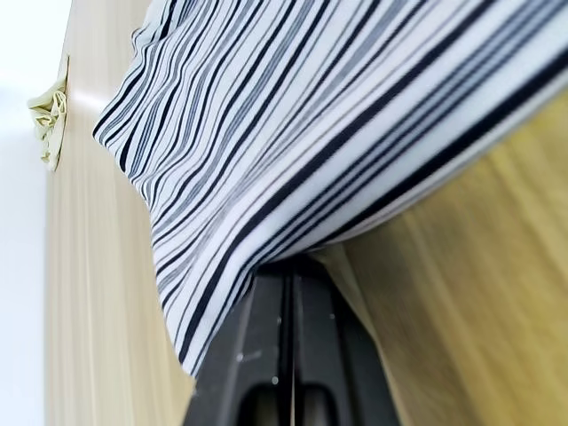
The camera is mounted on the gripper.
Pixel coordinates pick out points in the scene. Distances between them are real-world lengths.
Between pixel <213, 157> and pixel <208, 192>, the distance is 1.7cm.
Between pixel <130, 224> and pixel <287, 70>, the distance is 19.1cm.
Between pixel <270, 28> and pixel <493, 67>, the distance is 8.9cm.
Of pixel <270, 28> and pixel <241, 274>, the camera is farther from pixel <270, 28>.
From the lens, pixel <493, 67> is about 5.5cm away.
The picture puts pixel <208, 192> at a depth of 12.7cm.
Depth comparison of pixel <213, 157> and pixel <130, 224>: the farther is pixel <130, 224>.
